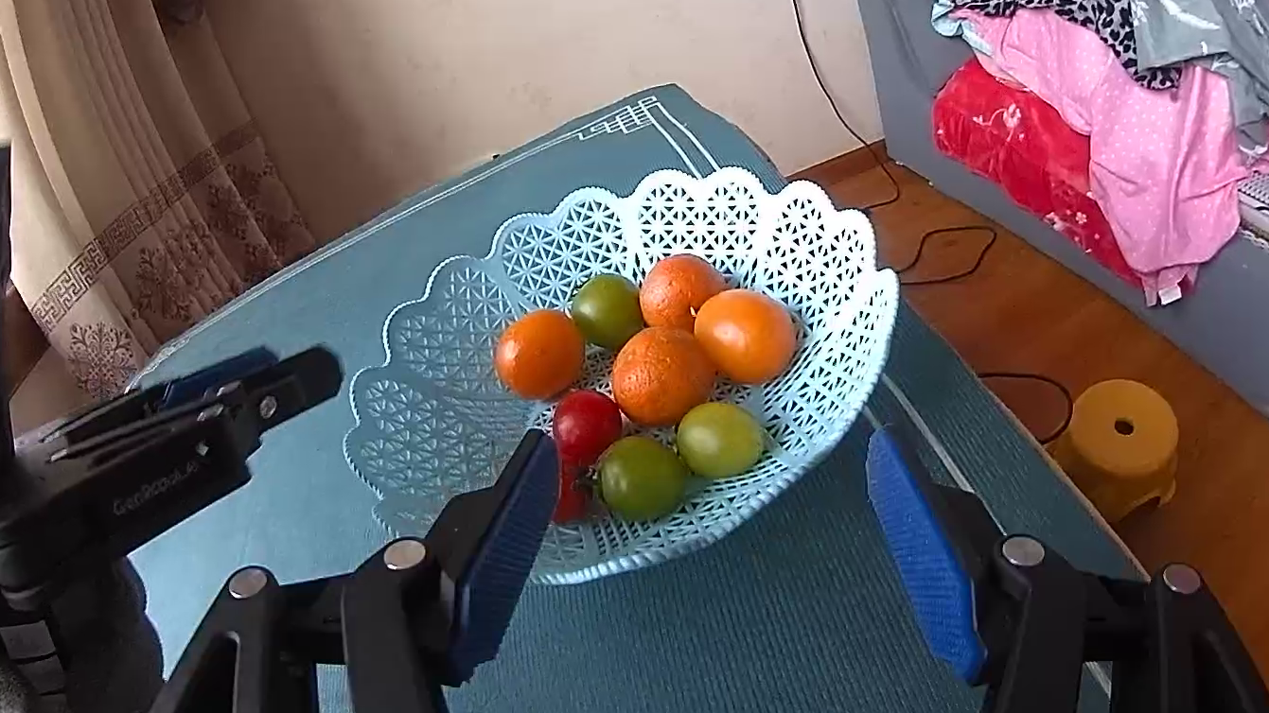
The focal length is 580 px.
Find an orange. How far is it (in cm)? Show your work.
Location: (663, 373)
Endpoints: (620, 405), (699, 346)
Apparent size = √((699 − 620)² + (405 − 346)²) = 99 px
Actual size ≈ 3.7 cm
Distance from the camera = focal length × actual size / apparent size = 580 × 3.7 / 99 = 21.7 cm
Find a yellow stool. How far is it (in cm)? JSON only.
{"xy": [1116, 449], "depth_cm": 68.3}
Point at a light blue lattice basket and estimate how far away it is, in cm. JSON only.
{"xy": [437, 424], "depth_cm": 21.6}
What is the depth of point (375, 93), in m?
1.256
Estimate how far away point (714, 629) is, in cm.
15.9
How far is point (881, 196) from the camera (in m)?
1.652
